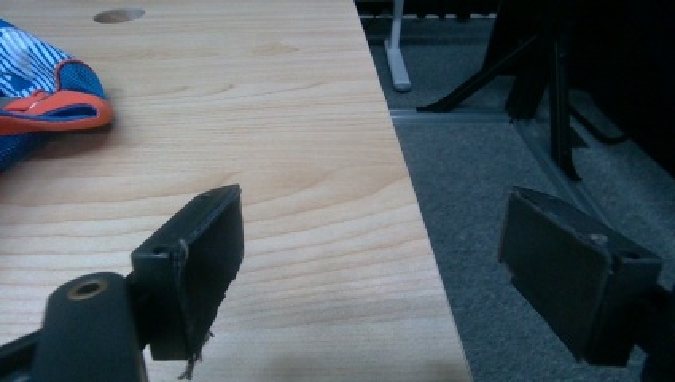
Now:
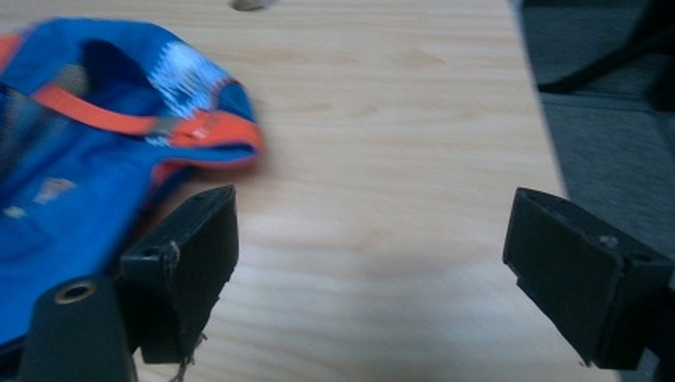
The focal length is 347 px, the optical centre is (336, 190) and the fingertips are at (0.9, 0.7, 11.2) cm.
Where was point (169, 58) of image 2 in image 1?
[2, 41]
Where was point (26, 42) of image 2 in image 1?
out of view
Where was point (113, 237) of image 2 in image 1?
out of view
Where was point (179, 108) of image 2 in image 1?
[16, 93]
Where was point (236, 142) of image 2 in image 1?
[76, 107]
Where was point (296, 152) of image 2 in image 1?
[152, 124]
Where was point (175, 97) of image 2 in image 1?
[11, 83]
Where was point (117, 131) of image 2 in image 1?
out of view
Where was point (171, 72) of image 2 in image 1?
[4, 56]
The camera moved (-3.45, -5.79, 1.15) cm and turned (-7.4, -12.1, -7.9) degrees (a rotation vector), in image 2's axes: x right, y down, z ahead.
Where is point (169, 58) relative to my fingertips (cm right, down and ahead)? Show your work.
Match in image 1: (2, 41)
Lens distortion: small
Without the rotation = (2, 41) rotated by (7.4, 12.1, 7.9) degrees = (127, -24)
Shift in y = -24 - 58 = -82 px
Pixels from centre = -24 - 190 = -214 px
Depth = (focal length · move down - pixels from centre · move ahead) / shift = (347 · (-5.79) - (-214) · 1.15) / (-82) = (-2009.13 - (-246.1)) / (-82) = -1763.03 / (-82) = 21.5 cm
Right of the camera ≈ -10.5 cm
Down from the camera ≈ -8.3 cm
Offset = (right, down, depth) - fingertips = (-10.5, -8.3, 21.5) - (0.9, 0.7, 11.2) = (-11.4, -9.0, 10.3) cm
If I closed now, would that point be between the fingertips? no
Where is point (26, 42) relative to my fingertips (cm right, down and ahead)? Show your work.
Match in image 1: out of view, so can't triangulate
Estimated depth ≈ 21.3 cm
Right of the camera ≈ -19.2 cm
Down from the camera ≈ -9.2 cm
Offset = (right, down, depth) - fingertips = (-19.2, -9.2, 21.3) - (0.9, 0.7, 11.2) = (-20.1, -9.9, 10.1) cm
If I closed now, would that point be between the fingertips? no
